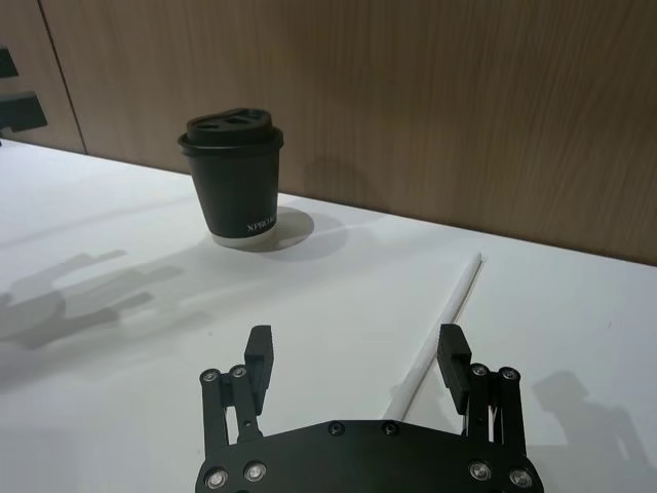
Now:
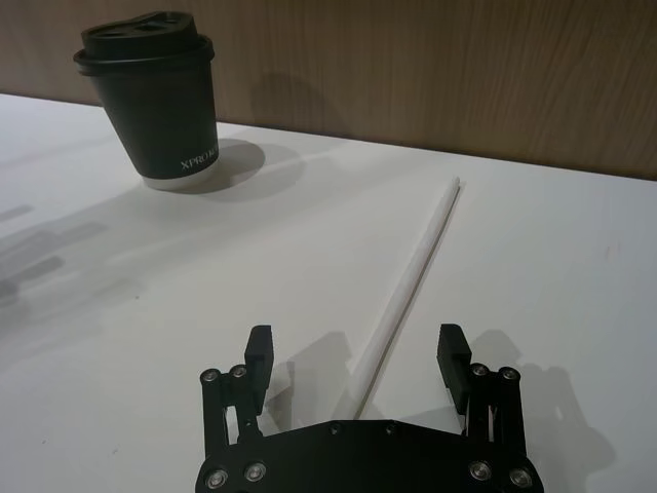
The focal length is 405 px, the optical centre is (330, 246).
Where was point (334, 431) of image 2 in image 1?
on the gripper
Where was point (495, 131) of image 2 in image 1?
[514, 215]
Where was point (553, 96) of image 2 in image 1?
[564, 188]
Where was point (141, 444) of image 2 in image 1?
hidden
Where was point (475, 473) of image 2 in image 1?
on the gripper
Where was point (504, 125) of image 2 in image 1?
[522, 210]
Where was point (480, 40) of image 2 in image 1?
[501, 141]
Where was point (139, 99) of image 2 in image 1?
[223, 175]
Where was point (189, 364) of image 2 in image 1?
hidden
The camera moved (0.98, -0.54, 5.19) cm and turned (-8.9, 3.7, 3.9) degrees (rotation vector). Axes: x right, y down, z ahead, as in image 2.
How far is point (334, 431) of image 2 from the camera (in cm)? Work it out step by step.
Match in image 1: it moves with the camera, so can't triangulate
Estimated depth ≈ 11.3 cm
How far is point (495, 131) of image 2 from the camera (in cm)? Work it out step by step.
Match in image 1: (514, 215)
Lens distortion: small
With the camera's turn undone = (514, 215) rotated by (8.9, -3.7, -3.9) degrees = (483, 140)
Disparity in x = 483 - 495 = -12 px
Pixels from centre = 483 - 330 = 153 px
Depth = (focal length · move right - pixels from centre · move ahead) / disparity = (405 · 0.98 - 153 · 5.19) / (-12) = (396.9 - 794.07) / (-12) = -397.17 / (-12) = 33.1 cm
